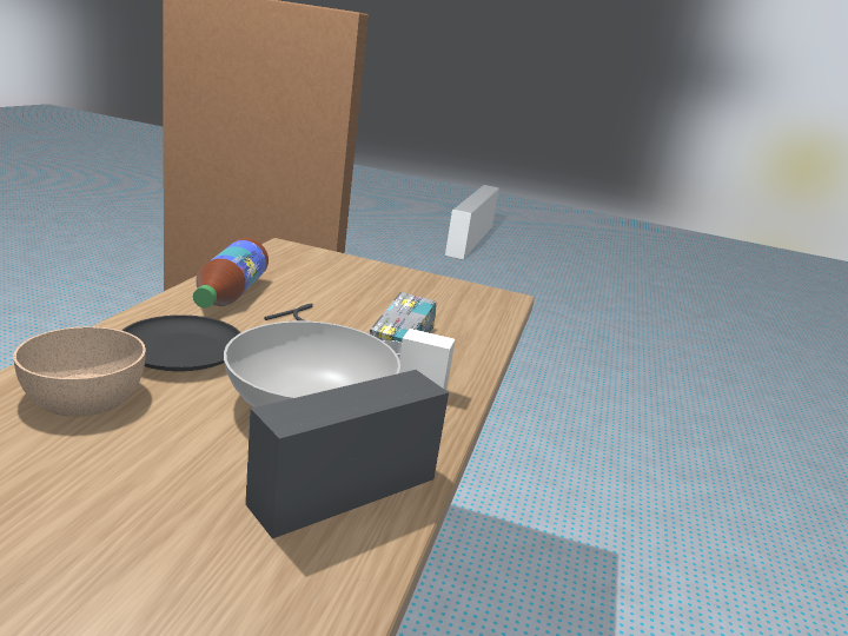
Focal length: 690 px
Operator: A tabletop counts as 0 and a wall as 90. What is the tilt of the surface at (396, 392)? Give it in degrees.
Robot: 0
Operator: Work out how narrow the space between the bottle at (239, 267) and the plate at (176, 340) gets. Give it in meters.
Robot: 0.027
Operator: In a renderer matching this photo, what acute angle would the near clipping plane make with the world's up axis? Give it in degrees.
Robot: 22
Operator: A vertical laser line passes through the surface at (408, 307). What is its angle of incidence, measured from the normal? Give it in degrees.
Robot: 15
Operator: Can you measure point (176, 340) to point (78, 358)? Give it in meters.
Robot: 0.134
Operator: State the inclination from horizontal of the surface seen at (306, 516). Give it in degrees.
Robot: 90
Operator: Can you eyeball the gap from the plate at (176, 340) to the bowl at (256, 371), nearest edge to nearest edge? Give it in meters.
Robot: 0.037
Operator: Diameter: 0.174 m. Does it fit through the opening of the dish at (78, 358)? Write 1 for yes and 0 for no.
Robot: 0
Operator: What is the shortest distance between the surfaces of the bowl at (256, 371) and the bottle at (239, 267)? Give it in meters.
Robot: 0.160
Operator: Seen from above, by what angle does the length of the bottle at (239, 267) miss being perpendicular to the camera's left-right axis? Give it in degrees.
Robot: 2
